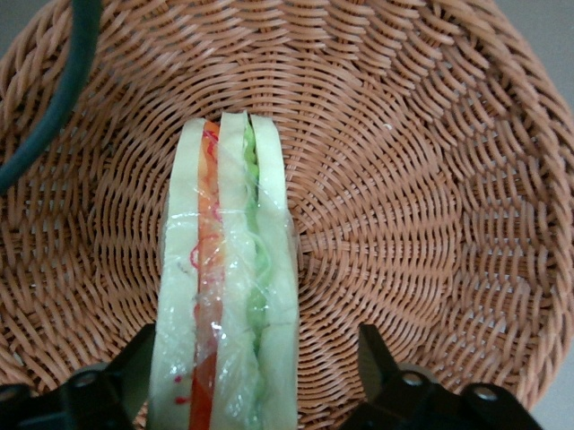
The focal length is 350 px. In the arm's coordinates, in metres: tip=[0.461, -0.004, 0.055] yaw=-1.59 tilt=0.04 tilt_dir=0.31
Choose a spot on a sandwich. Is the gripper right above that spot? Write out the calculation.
Sandwich: at (226, 287)
Spot straight below the gripper: (263, 330)
Offset right in the picture ≈ -0.010 m
Offset up in the picture ≈ 0.034 m
Picture right, in the arm's axes = (cos(yaw), sin(yaw)) = (cos(-1.59), sin(-1.59)) = (-0.019, -1.000)
Picture up, in the arm's axes = (-sin(yaw), cos(yaw)) = (1.000, -0.019)
Move = offset right × picture right + offset up × picture up = -0.010 × (-0.019, -1.000) + 0.034 × (1.000, -0.019) = (0.034, 0.009) m
New position = tip + move = (0.461, -0.004) + (0.034, 0.009) = (0.495, 0.005) m
Length of the move = √(0.034² + 0.009²) = 0.035 m
Lined up (within 0.02 m)? 0.035 ≥ 0.02, so no
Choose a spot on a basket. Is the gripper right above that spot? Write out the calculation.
Basket: at (431, 180)
Spot straight below the gripper: (263, 330)
Offset right in the picture ≈ 0.093 m
Offset up in the picture ≈ 0.068 m
Picture right, in the arm's axes = (cos(yaw), sin(yaw)) = (cos(-1.59), sin(-1.59)) = (-0.019, -1.000)
Picture up, in the arm's axes = (-sin(yaw), cos(yaw)) = (1.000, -0.019)
Move = offset right × picture right + offset up × picture up = 0.093 × (-0.019, -1.000) + 0.068 × (1.000, -0.019) = (0.066, -0.094) m
New position = tip + move = (0.461, -0.004) + (0.066, -0.094) = (0.527, -0.098) m
Length of the move = √(0.066² + (-0.094)²) = 0.115 m
Lined up (within 0.02 m)? 0.115 ≥ 0.02, so no
